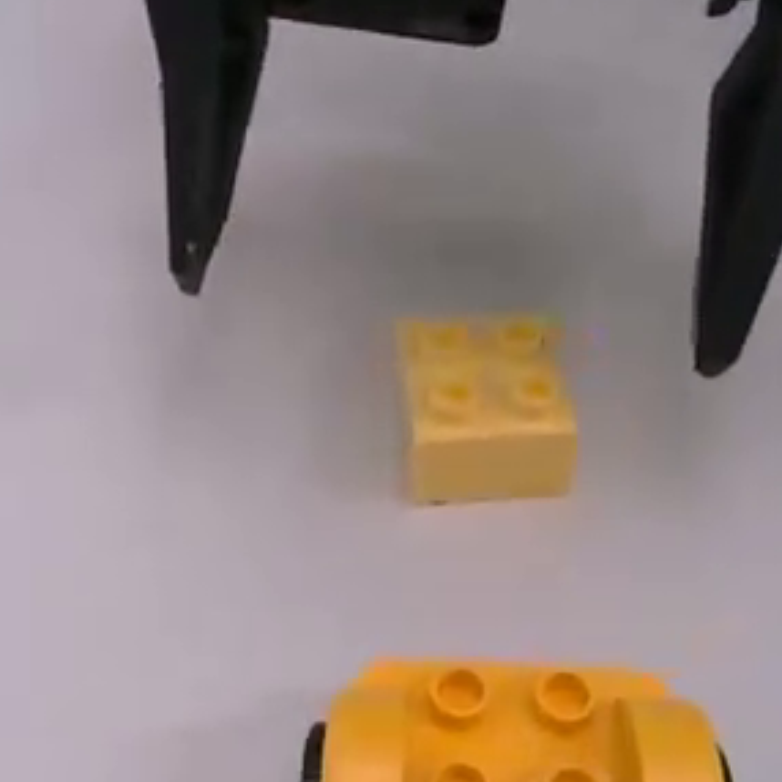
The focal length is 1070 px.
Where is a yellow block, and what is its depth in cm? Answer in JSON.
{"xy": [490, 414], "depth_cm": 20.7}
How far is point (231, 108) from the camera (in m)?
0.195
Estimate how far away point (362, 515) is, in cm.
21.6
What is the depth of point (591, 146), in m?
0.305
